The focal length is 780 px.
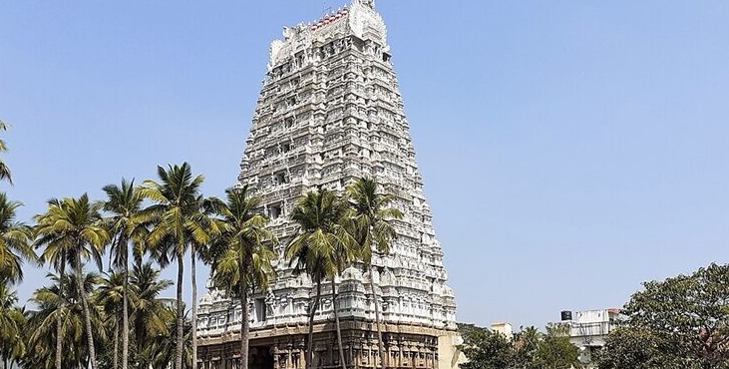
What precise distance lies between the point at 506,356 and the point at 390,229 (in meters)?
12.0

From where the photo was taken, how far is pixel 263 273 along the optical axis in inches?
1984

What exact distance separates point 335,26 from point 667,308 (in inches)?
1701

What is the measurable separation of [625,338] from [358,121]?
3343 cm

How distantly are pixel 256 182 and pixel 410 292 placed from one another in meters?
19.3

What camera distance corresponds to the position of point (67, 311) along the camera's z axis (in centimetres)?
6246

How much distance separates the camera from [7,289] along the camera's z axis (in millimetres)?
70672

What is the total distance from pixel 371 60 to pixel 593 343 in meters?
32.4

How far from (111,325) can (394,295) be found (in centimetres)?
2671

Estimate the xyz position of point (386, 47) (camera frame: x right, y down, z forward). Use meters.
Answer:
(2.16, -13.52, 77.17)

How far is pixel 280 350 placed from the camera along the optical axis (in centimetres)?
6453

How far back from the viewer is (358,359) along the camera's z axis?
6036 cm

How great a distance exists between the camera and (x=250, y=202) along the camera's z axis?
51287 millimetres

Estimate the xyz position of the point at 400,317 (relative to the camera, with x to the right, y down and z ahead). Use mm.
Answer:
(2919, 10834, 63501)

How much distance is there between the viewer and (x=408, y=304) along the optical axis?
212 feet

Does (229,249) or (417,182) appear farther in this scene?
(417,182)

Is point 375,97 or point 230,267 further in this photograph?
point 375,97

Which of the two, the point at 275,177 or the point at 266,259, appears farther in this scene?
the point at 275,177

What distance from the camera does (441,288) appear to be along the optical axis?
233ft

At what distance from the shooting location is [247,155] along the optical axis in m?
77.0

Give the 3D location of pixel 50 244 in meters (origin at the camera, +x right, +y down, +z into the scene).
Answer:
(-19.94, 3.83, 49.60)
